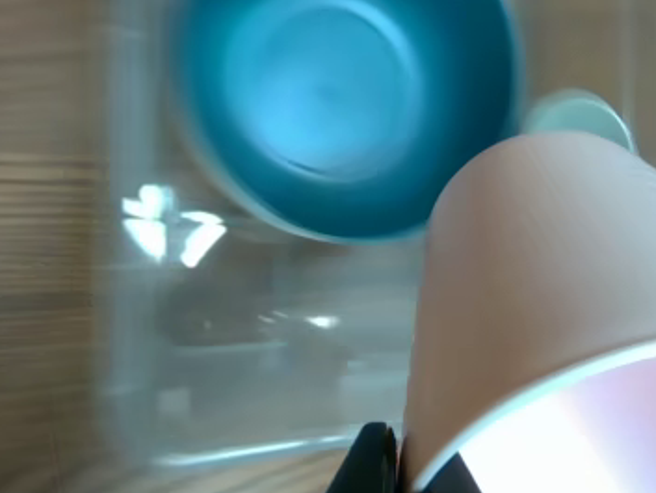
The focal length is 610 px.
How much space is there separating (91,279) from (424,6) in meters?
0.232

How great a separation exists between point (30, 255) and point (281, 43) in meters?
0.171

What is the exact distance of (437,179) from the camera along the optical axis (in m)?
0.319

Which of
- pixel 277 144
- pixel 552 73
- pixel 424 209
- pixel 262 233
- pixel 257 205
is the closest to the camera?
pixel 257 205

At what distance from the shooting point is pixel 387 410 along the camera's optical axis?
0.387m

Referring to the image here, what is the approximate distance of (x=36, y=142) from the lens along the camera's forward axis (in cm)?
33.1

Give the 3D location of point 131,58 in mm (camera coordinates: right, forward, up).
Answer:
(-105, 341, 102)

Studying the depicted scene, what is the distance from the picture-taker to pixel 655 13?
436mm

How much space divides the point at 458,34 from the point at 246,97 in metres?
0.119

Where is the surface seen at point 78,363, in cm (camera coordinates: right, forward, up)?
(-13.0, 33.9, -6.2)

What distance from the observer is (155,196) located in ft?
1.136

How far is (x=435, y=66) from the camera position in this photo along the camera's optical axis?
33.8 cm

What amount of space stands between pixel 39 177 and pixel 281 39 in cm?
14.4

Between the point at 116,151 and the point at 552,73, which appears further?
the point at 552,73

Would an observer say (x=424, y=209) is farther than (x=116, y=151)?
No

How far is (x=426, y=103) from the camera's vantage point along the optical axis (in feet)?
1.133

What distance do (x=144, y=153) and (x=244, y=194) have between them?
0.095 metres

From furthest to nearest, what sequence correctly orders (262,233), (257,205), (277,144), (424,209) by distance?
(262,233)
(277,144)
(424,209)
(257,205)

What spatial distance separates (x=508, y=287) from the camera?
3.54 inches

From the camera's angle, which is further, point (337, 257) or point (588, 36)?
point (588, 36)

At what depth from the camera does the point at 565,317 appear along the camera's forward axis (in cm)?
7.7

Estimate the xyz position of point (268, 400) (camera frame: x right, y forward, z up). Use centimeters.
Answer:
(-3.4, 36.7, -9.1)
